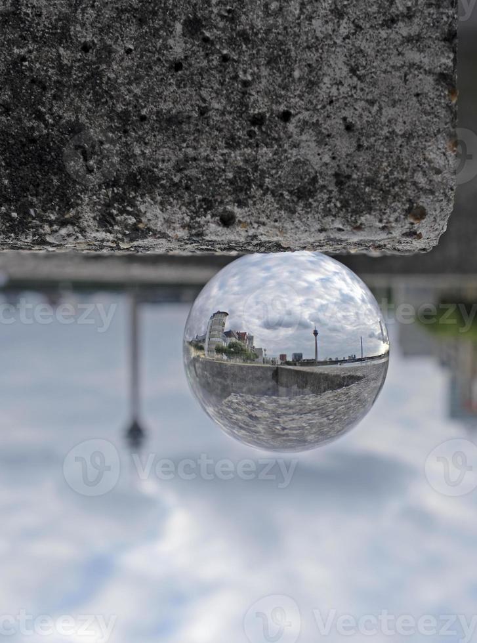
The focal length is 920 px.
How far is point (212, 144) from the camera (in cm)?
33.8
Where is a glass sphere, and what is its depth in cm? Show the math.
Pixel: (286, 350)
Edges: (184, 338), (386, 361)
Apparent span = √((386 − 184)² + (361 − 338)²) = 203 px
Physical span ≈ 8.0 cm
Distance = focal length × physical span ÷ apparent span = 920 × 8.0 ÷ 203 = 36.3 cm
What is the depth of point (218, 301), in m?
0.371
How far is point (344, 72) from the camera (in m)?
0.334
